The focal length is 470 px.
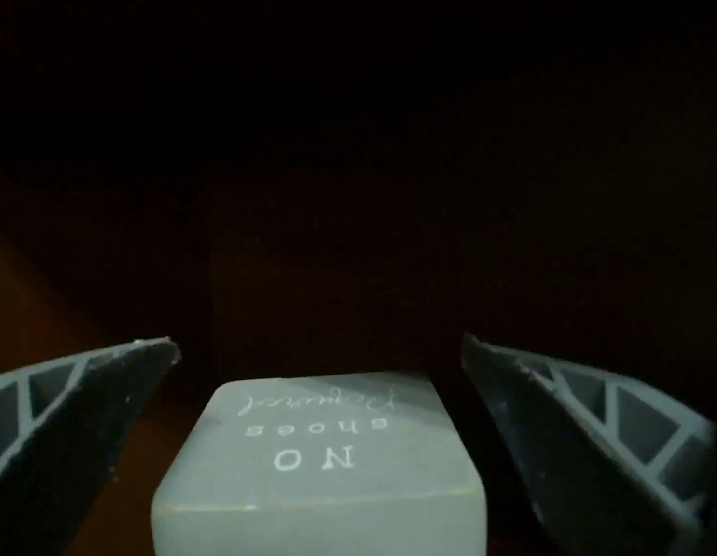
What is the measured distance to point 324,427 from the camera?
13.6 cm

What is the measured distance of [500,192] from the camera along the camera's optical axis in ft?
1.024

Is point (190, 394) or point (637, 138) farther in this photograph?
point (190, 394)

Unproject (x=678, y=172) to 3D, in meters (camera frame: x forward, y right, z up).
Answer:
(0.246, 0.177, 0.055)

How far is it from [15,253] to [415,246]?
348 millimetres

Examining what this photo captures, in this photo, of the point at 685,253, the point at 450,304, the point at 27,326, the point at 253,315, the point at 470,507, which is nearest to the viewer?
the point at 470,507

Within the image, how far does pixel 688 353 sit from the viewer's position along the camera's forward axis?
259 millimetres

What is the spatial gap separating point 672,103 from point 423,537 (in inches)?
10.14

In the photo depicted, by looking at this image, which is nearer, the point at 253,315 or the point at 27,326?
the point at 27,326

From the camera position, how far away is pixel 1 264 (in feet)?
1.203

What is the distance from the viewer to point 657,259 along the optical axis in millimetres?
261

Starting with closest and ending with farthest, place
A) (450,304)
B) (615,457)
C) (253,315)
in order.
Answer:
(615,457), (450,304), (253,315)

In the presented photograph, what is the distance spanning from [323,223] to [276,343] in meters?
0.142

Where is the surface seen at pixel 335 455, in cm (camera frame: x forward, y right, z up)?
(12.1, -0.5, -4.5)

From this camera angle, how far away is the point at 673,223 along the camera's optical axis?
253mm

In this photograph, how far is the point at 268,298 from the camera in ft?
1.567

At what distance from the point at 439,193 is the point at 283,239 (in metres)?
0.173

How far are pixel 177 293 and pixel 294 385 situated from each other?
38.6 cm

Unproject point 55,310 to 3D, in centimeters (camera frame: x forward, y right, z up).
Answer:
(40.9, -28.2, -3.5)

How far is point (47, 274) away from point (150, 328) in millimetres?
123

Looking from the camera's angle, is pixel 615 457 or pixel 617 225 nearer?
pixel 615 457

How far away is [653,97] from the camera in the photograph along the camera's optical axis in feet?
0.808

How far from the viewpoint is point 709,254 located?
244 millimetres
